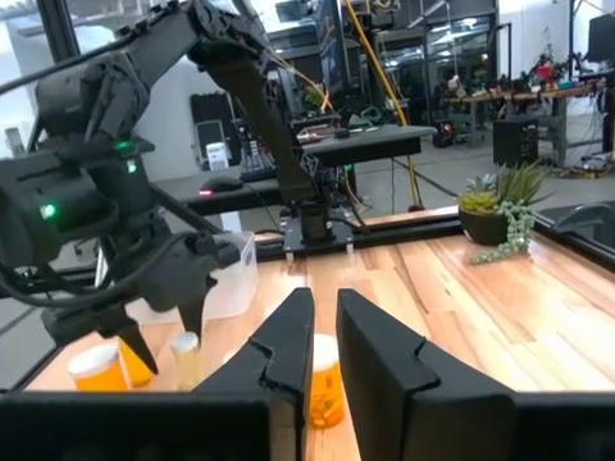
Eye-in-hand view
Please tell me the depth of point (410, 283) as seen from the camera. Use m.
0.601

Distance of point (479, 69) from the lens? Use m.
4.605

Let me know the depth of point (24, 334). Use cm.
236.5

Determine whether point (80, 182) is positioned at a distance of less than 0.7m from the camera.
yes

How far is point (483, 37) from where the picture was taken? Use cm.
451.6

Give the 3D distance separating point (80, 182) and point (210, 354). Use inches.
10.5

